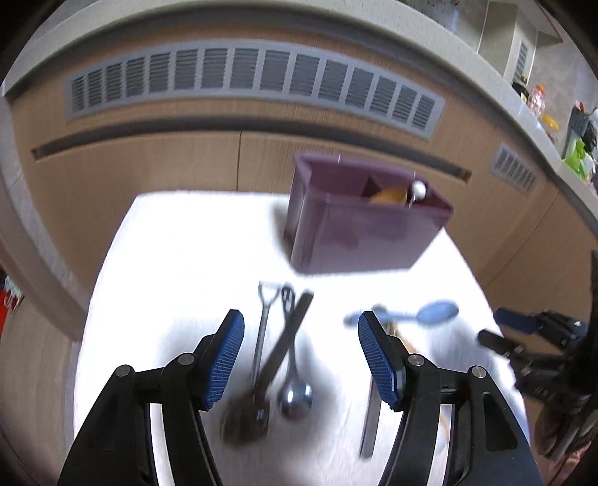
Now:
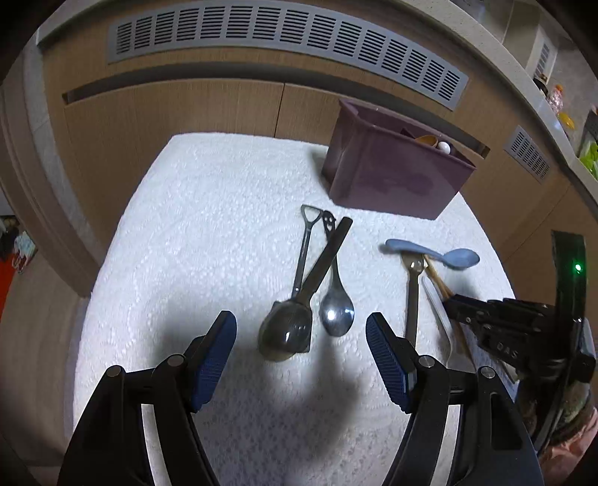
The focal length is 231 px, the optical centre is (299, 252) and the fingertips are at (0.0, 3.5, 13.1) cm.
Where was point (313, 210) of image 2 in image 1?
[271, 288]
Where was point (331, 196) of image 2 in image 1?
[292, 262]
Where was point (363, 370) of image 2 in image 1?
[322, 449]
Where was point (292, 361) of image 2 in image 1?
[252, 444]
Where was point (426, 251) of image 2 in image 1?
[395, 315]
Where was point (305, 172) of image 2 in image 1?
[266, 234]
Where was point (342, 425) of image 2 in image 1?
out of view
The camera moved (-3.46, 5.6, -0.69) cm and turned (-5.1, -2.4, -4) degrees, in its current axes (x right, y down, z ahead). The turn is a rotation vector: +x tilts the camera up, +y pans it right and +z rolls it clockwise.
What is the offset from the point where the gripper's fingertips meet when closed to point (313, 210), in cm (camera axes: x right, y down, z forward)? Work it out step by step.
Same point in image 1: (271, 288)
Lens distortion: small
Corrected for the turn = (271, 288) rotated by (5.1, 2.4, 4) degrees = (279, 265)
Shift in y = 265 - 210 = 55 px
Pixels from centre = 265 - 252 = 13 px
Depth = (focal length * move down - pixels from centre * move ahead) / shift = (231 * 5.6 - 13 * (-0.69)) / 55 = (1293.6 - (-8.97)) / 55 = 1302.57 / 55 = 23.7 cm
Right of the camera = (x - centre x) * depth / focal length = (313 - 299) * 23.7 / 231 = 1.4 cm
Down from the camera = (y - centre y) * depth / focal length = (210 - 252) * 23.7 / 231 = -4.3 cm
Offset = (right, down, depth) - fingertips = (1.4, -4.3, 23.7) - (0.0, 3.5, 13.1) = (1.4, -7.8, 10.6) cm
Is that point where the fingertips would close? no
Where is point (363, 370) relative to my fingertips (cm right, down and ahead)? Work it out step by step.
Same point in image 1: (322, 449)
Lens distortion: too large to triangulate
Depth: about 15.3 cm
Right of the camera: about 4.8 cm
Down from the camera: about 8.9 cm
Offset = (right, down, depth) - fingertips = (4.8, 8.9, 15.3) - (0.0, 3.5, 13.1) = (4.8, 5.4, 2.2) cm
Is that point where the fingertips would close? no
